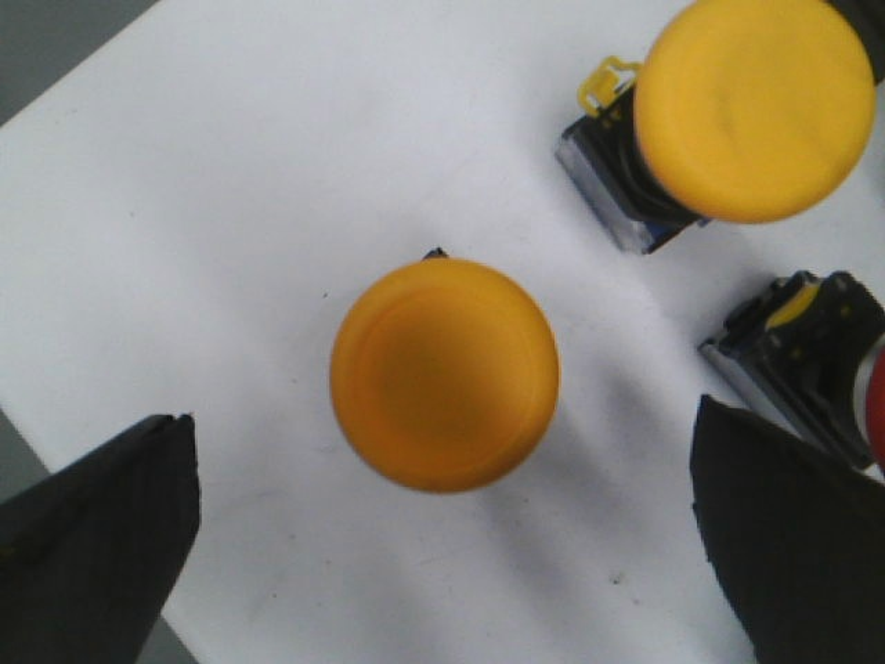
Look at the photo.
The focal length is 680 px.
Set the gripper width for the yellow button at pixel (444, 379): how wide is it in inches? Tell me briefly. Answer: roughly 1.5 in
